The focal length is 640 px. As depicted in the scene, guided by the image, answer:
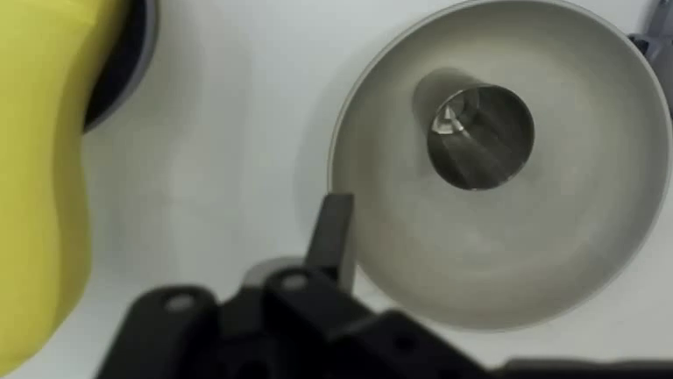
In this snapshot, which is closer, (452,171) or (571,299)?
(452,171)

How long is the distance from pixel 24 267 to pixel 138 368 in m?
0.201

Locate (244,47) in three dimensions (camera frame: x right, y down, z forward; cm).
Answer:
(-5.7, -8.9, 40.6)

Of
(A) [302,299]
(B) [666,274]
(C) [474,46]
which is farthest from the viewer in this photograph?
(B) [666,274]

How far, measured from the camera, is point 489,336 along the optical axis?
19.31 inches

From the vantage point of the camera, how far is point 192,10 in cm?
39.7

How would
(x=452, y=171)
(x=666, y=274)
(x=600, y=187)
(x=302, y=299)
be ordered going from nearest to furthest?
1. (x=302, y=299)
2. (x=452, y=171)
3. (x=600, y=187)
4. (x=666, y=274)

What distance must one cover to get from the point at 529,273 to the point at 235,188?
0.693ft

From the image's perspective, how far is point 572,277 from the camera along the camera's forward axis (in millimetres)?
433

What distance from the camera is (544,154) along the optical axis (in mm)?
430

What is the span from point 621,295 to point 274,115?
0.297 metres

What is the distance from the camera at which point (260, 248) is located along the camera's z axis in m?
0.454

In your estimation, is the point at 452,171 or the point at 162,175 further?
the point at 162,175

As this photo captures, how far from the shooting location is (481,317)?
0.430 m

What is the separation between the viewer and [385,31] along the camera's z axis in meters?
0.404

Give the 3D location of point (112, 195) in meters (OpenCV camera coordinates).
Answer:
(-0.143, 0.003, 0.437)

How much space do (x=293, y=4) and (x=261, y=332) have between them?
315 mm

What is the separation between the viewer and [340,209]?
151 mm

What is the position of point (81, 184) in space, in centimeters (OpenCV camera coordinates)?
(-11.6, -0.3, 31.1)

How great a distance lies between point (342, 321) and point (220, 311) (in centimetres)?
2.6

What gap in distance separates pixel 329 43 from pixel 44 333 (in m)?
0.226

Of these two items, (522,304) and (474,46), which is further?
(522,304)

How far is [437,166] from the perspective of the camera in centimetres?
33.5
